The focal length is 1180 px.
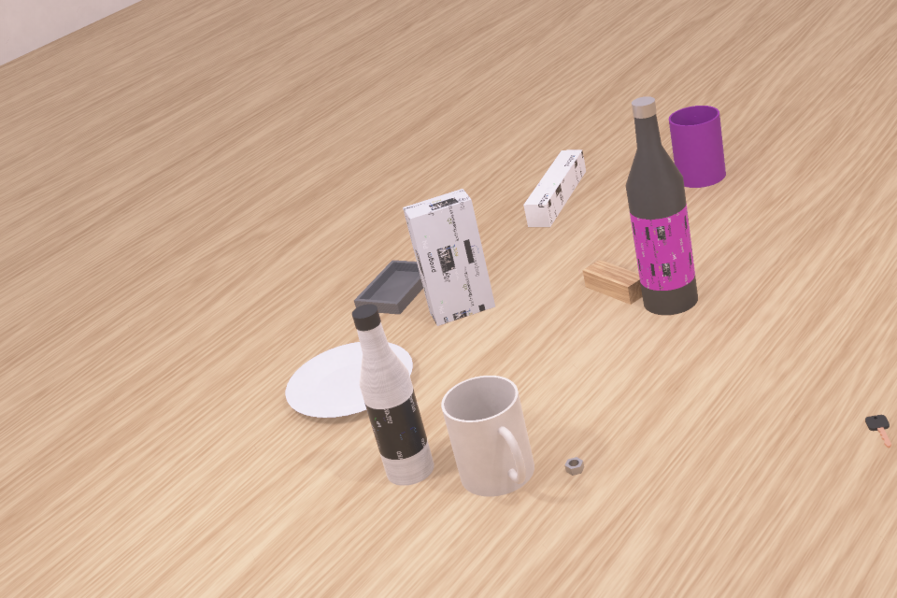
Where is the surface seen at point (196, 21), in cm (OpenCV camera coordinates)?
(-76.3, -84.2, 357.9)

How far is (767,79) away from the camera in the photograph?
7.414ft

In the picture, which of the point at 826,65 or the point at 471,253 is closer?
the point at 471,253

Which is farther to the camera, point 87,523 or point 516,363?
point 516,363

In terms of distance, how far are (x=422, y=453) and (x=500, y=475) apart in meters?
0.109

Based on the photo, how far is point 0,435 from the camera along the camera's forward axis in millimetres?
1728

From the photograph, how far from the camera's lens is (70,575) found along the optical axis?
1415mm

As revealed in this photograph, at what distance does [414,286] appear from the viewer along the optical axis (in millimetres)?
1816

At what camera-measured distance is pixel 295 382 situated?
5.427 feet

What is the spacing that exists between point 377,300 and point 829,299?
655 millimetres

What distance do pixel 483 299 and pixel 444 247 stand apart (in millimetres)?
109

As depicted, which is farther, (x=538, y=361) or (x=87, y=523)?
(x=538, y=361)

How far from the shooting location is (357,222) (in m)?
2.098

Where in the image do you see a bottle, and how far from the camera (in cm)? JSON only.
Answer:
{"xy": [391, 404], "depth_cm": 136.7}

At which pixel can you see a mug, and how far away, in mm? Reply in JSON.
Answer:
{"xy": [489, 441], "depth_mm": 1334}

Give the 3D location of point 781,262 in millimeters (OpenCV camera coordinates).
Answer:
(474, -53, 1683)

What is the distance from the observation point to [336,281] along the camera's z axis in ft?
6.302

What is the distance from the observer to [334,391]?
5.359 ft

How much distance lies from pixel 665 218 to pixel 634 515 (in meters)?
0.435
